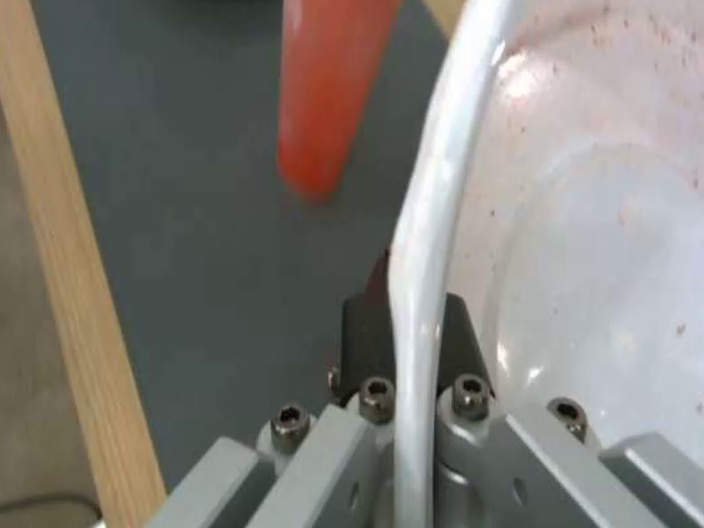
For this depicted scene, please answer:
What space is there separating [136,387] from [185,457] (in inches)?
1.92

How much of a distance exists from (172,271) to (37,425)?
0.82 metres

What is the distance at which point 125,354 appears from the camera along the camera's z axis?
0.954 ft

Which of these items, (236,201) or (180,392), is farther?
(236,201)

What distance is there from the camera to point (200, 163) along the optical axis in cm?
36.0

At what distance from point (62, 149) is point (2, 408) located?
2.665ft

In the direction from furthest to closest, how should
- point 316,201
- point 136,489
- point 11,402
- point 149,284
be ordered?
point 11,402 > point 316,201 > point 149,284 > point 136,489

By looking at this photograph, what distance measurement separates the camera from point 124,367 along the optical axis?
28.8cm

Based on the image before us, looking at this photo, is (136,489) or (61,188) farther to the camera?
(61,188)

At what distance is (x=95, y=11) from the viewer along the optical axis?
39.1 centimetres

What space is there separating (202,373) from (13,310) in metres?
0.94

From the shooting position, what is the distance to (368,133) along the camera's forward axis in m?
0.42

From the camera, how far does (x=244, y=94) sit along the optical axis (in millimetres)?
399

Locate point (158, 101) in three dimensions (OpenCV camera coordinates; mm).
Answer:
(-165, -104, 373)

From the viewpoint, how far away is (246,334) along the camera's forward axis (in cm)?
31.7

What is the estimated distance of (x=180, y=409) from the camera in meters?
0.29

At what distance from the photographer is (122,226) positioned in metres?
0.32

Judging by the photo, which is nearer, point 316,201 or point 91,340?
point 91,340

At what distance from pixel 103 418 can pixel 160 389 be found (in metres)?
0.04

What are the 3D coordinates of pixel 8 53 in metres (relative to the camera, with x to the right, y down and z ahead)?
(-0.277, -0.128, 0.353)

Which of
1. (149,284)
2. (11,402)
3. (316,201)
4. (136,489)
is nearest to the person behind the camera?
(136,489)

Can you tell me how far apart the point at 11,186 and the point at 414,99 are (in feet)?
3.59

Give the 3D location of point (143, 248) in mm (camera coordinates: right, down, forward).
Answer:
(-155, -9, 321)
